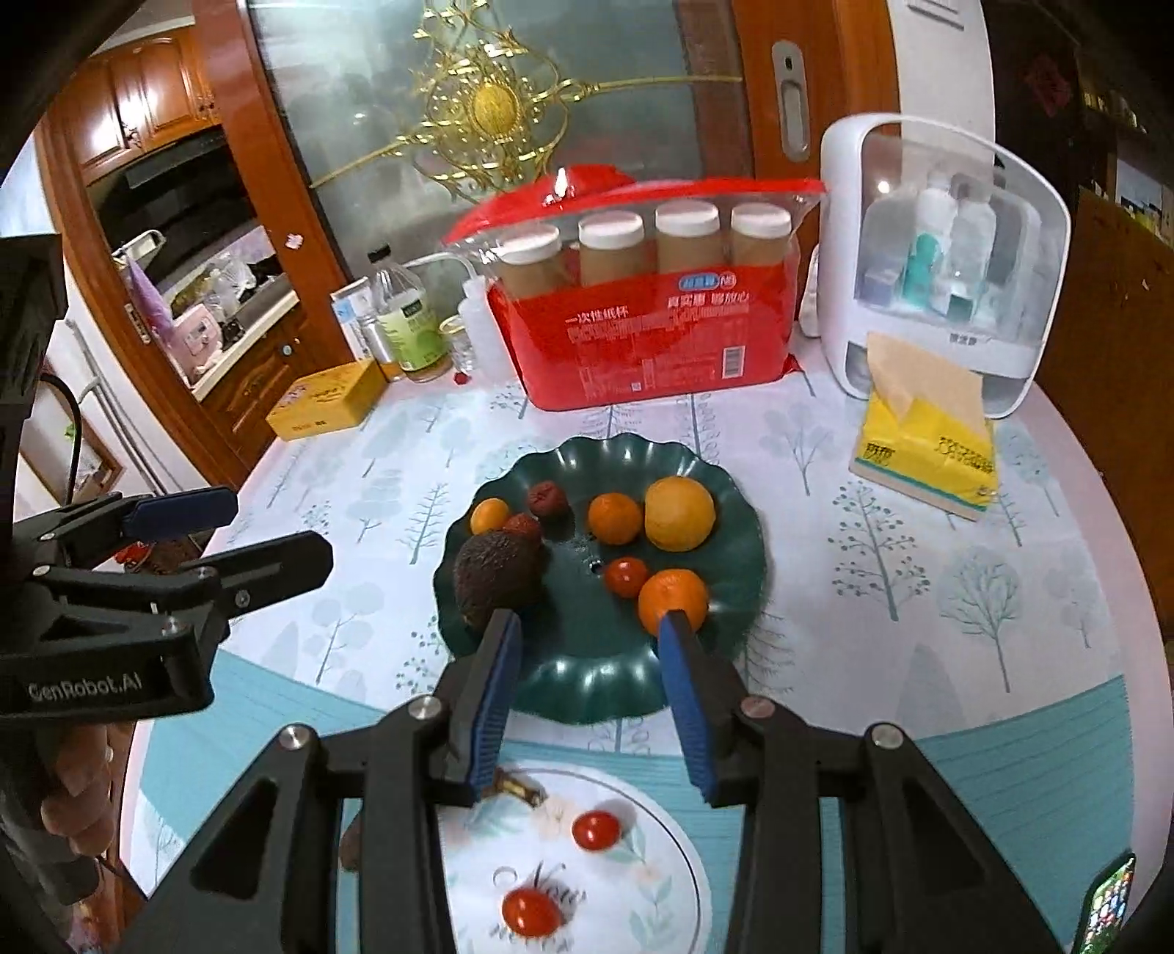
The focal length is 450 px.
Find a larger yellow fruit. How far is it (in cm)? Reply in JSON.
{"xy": [679, 508], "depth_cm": 30.0}
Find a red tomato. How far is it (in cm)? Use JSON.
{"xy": [596, 829], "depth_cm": 19.9}
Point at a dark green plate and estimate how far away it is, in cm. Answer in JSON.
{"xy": [588, 664], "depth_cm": 28.3}
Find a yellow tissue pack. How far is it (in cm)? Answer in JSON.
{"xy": [927, 439], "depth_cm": 28.0}
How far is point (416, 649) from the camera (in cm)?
31.8
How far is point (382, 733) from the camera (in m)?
0.07
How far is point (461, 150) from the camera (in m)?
0.42
